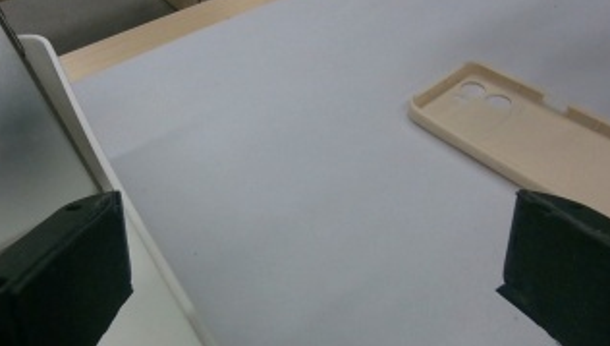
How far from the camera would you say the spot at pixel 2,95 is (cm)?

Approximately 21.4 centimeters.

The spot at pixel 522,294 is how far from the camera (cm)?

Approximately 8.9 centimeters.

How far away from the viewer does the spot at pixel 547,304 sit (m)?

Approximately 0.083 meters.

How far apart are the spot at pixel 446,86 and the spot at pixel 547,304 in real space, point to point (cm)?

Approximately 25.9 centimeters.

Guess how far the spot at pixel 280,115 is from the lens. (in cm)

Approximately 31.0 centimeters.

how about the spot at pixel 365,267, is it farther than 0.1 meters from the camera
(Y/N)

Y.

